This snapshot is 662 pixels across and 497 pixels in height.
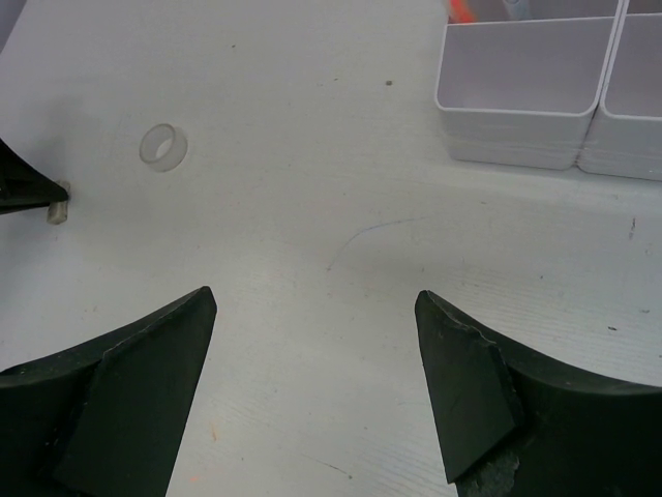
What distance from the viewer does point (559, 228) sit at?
0.932ft

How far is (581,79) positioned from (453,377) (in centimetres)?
24.8

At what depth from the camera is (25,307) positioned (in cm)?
46.9

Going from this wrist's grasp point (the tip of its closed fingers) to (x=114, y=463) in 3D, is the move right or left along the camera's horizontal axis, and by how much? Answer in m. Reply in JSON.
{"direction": "left", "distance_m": 0.038}

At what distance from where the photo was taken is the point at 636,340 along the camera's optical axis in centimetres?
24.9

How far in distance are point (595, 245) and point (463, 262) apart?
0.086 meters

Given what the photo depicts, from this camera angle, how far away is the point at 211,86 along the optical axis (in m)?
0.460

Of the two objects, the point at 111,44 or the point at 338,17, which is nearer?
the point at 338,17

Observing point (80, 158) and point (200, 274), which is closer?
point (200, 274)

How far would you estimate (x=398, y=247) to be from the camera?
32.3cm

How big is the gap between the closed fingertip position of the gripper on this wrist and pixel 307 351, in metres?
0.188

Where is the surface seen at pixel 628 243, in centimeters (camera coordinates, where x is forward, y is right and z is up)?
(26.6, 19.7, 0.7)

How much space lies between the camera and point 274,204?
0.380 m

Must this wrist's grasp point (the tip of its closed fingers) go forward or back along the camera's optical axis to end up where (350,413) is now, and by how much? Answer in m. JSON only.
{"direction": "forward", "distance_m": 0.151}

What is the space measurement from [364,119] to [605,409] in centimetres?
35.2

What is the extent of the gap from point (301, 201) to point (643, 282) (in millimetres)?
263

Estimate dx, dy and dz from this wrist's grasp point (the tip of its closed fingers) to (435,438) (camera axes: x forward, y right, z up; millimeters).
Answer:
(125, 78, -109)

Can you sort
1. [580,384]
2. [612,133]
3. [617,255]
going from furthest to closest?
[617,255]
[612,133]
[580,384]

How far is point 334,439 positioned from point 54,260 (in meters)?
0.397

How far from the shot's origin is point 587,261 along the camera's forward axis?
0.891 feet

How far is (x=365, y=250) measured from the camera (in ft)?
1.093

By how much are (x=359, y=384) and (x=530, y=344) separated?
123 millimetres

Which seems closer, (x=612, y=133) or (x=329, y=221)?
(x=612, y=133)

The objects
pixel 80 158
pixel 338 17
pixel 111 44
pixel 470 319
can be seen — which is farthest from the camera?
pixel 111 44

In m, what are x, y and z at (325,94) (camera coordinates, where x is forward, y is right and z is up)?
(0.396, -0.006, 0.156)

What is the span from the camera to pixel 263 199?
0.387 meters

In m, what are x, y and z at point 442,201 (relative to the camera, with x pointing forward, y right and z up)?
(0.321, 0.088, 0.042)
